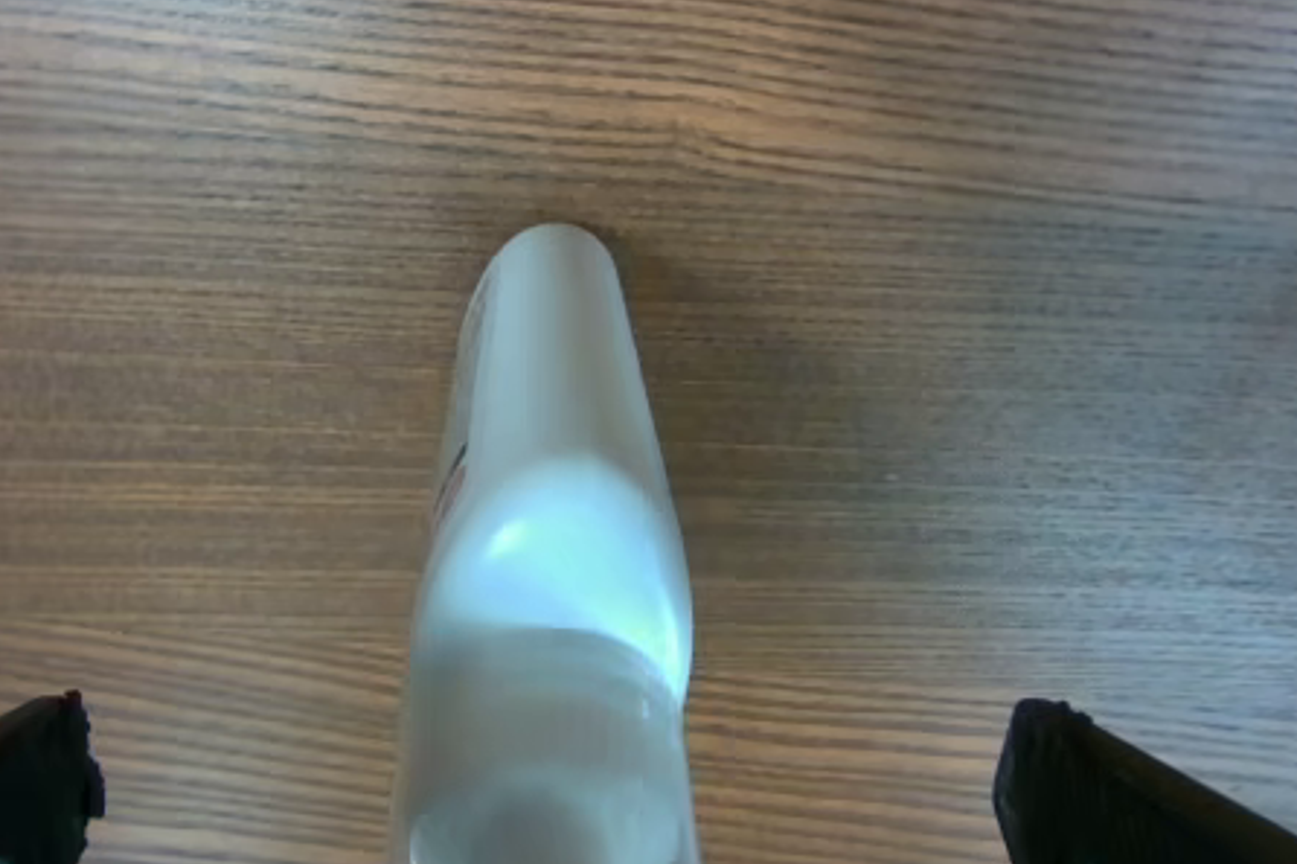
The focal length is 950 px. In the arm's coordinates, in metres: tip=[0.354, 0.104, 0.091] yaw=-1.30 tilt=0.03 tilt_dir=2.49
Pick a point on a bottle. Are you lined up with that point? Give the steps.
Bottle: at (539, 833)
Spot straight below the gripper: (544, 743)
Gap right in the image ~ 0.000 m
Gap up in the image ~ 0.003 m
Image right, in the arm's axes = (cos(yaw), sin(yaw)) = (cos(-1.30), sin(-1.30)) = (0.267, -0.964)
Image up, in the arm's axes = (-sin(yaw), cos(yaw)) = (0.964, 0.267)
Move = gap right * image right + gap up * image up = 0.000 * (0.267, -0.964) + 0.003 * (0.964, 0.267) = (0.003, 0.001) m
Target = tip + move = (0.354, 0.104) + (0.003, 0.001) = (0.357, 0.105) m
Length of the move = sqrt(0.003**2 + 0.001**2) = 0.003 m
Lined up (within 0.02 m)? 0.003 < 0.02, so yes
